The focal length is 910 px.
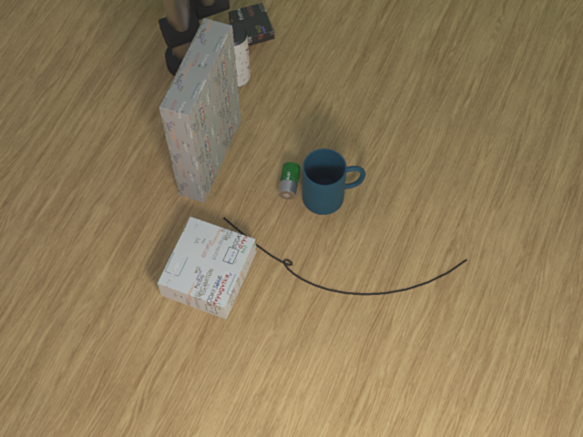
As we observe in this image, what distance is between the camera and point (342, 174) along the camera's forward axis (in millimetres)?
1620

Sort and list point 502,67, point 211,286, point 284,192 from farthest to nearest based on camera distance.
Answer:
point 502,67, point 284,192, point 211,286

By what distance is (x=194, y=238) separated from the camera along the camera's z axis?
5.125ft

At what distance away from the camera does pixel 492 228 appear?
163.0cm

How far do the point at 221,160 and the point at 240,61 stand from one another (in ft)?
0.625

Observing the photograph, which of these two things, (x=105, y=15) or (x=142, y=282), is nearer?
(x=142, y=282)

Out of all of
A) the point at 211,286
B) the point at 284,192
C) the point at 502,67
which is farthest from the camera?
the point at 502,67

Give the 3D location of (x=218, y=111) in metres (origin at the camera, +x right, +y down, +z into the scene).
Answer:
(-0.126, -0.183, 1.563)

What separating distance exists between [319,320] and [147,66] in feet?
2.075

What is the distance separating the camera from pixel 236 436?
145.7 cm

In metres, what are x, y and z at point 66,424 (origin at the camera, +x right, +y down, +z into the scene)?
(-0.361, 0.332, 1.467)

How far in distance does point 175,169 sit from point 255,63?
1.116 ft

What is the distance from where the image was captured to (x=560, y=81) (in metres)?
1.780

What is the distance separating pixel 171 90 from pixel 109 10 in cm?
52.4

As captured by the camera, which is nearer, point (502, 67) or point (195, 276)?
point (195, 276)

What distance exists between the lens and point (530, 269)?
5.227 ft

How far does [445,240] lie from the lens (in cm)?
161.9

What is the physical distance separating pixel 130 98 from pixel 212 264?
0.422m

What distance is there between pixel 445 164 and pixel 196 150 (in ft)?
1.582

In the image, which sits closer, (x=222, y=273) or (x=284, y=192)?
(x=222, y=273)

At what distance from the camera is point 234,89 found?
1625 mm

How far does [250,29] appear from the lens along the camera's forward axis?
180.9cm

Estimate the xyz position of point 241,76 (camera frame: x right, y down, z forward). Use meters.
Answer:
(-0.095, -0.271, 1.747)
